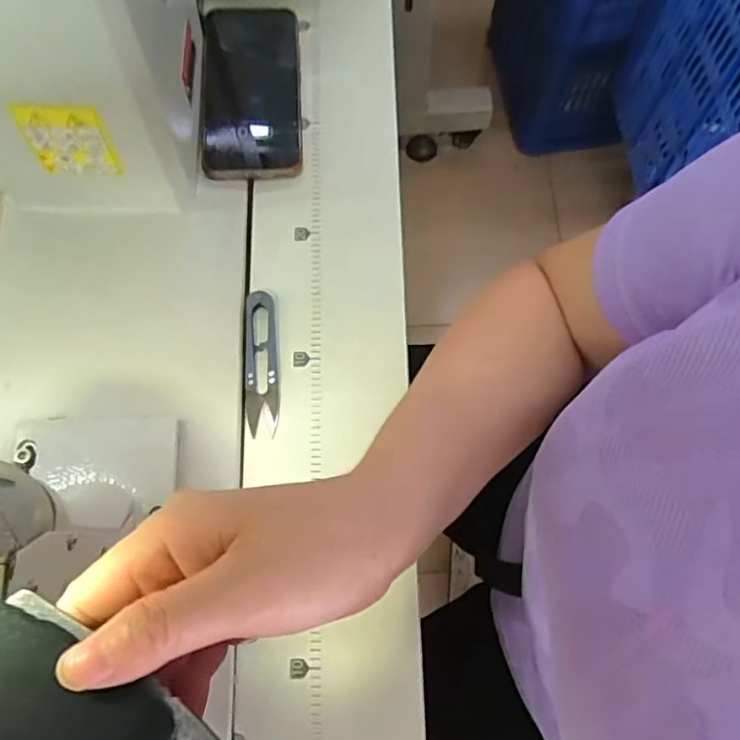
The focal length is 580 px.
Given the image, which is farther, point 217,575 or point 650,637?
point 650,637

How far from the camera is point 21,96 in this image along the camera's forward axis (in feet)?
1.073

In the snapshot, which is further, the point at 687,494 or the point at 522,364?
the point at 522,364

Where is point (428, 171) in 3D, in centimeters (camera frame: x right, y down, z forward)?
(12.8, -43.7, 130.1)

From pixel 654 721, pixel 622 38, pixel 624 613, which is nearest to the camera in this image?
pixel 654 721

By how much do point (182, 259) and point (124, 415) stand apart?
121 millimetres

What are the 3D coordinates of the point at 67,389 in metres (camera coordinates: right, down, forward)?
(-0.203, 0.013, 0.386)

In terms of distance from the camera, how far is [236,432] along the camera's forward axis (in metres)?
0.389

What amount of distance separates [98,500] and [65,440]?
50mm

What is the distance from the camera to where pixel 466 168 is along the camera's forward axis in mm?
1337

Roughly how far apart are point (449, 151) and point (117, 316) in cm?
110.9

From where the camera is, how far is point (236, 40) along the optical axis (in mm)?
526

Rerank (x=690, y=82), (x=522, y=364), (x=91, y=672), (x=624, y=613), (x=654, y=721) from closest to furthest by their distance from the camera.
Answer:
1. (x=91, y=672)
2. (x=654, y=721)
3. (x=624, y=613)
4. (x=522, y=364)
5. (x=690, y=82)

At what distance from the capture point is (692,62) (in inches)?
37.98

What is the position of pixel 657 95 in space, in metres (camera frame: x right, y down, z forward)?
(0.515, -0.490, 1.063)

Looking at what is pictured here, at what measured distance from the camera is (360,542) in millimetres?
198

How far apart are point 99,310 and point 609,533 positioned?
35.3 cm

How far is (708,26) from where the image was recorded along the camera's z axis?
3.010ft

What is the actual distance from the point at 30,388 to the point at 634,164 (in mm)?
1166

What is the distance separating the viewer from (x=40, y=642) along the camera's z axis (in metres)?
0.179

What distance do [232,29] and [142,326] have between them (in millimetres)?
292

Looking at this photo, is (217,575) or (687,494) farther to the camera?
(687,494)

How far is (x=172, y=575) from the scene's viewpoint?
0.621 ft
